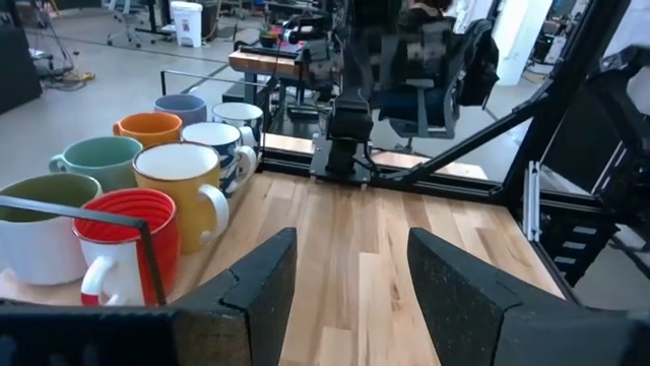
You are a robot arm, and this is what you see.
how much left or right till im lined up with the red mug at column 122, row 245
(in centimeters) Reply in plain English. Compared with the fingertips, the red mug at column 122, row 245 sits off to the side by 18.5 cm left.
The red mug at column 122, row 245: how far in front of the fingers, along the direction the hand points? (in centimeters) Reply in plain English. Only counting the approach direction, the red mug at column 122, row 245 is forward of the fingertip plane by 14.6 cm.
